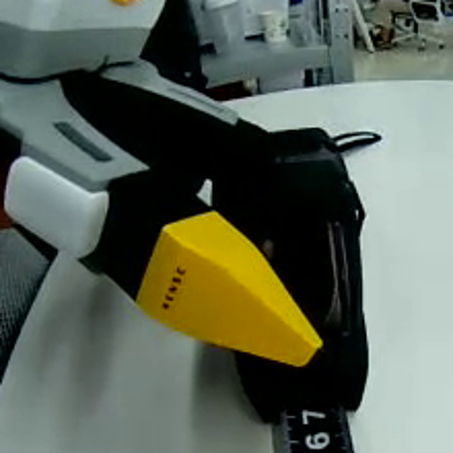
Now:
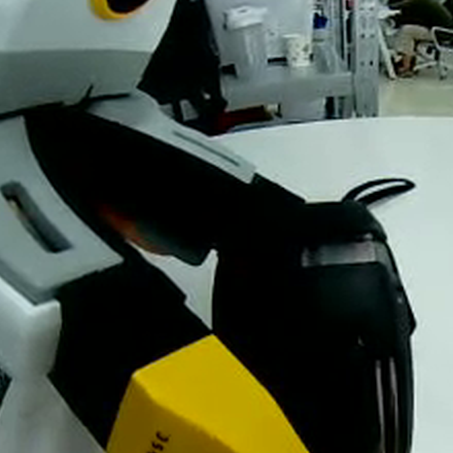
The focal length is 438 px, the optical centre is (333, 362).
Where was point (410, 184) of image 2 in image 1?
[378, 136]
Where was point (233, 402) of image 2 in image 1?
[234, 253]
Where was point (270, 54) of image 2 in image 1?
[248, 31]
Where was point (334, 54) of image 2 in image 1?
[310, 29]
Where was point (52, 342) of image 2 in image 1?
[101, 219]
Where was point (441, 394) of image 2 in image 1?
[407, 299]
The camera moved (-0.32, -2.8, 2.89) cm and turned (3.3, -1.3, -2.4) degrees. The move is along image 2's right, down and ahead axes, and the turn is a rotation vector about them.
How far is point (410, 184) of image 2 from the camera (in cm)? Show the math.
Same point in image 1: (378, 136)
Lens distortion: too large to triangulate
Depth ≈ 28.5 cm
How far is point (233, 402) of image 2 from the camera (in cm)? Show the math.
Same point in image 1: (234, 253)
Lens distortion: too large to triangulate
Depth ≈ 7.3 cm
